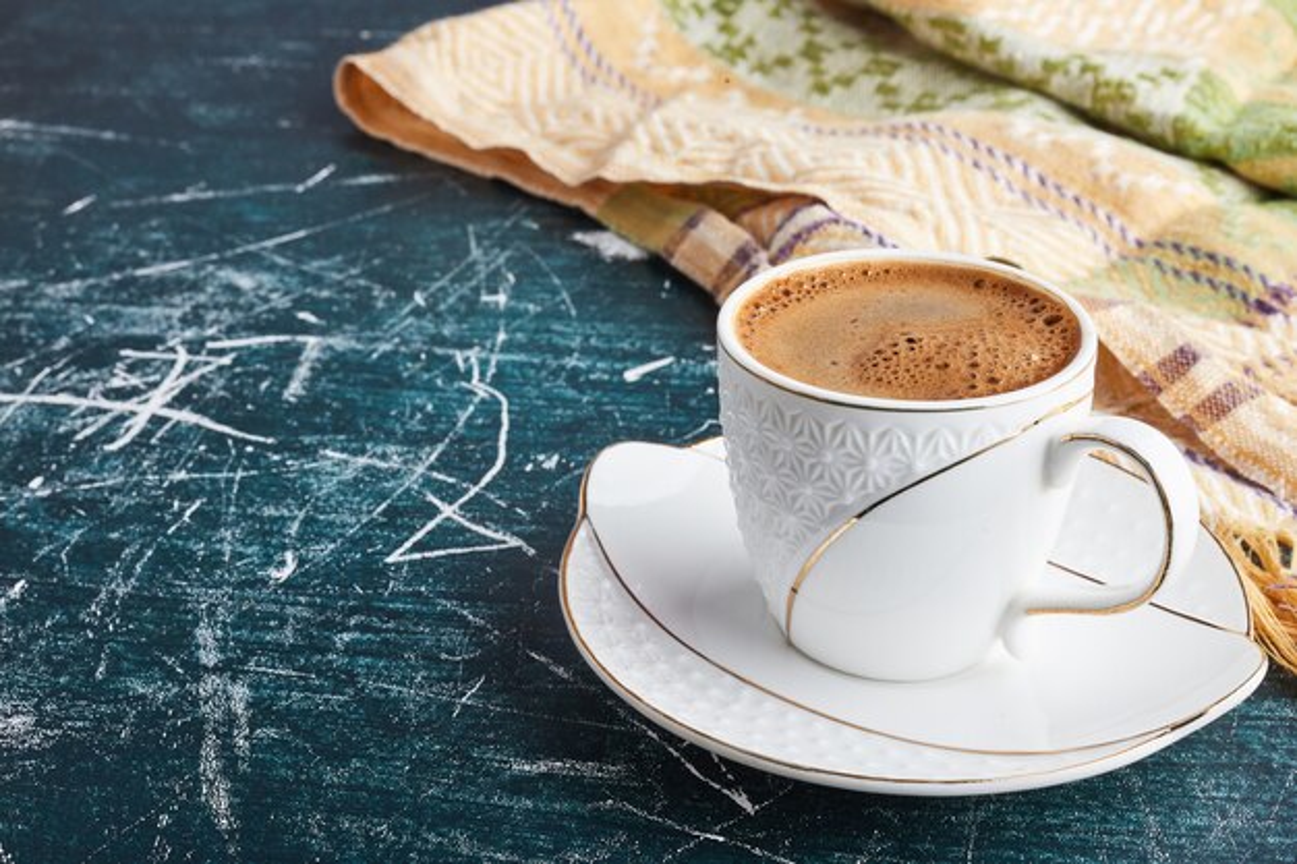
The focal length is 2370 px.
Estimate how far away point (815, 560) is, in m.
0.450
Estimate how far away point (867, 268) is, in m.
0.489
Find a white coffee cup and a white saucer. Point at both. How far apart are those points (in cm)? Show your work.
White coffee cup: pixel (920, 500), depth: about 43.6 cm
White saucer: pixel (891, 734), depth: about 43.5 cm
Difference in the image plane: about 4.3 cm
Depth difference = 43.6 - 43.5 = 0.1 cm
Total distance = sqrt(difference in the image plane^2 + depth difference^2) = sqrt(4.3^2 + 0.1^2) = 4.3 cm
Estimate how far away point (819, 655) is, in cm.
46.0
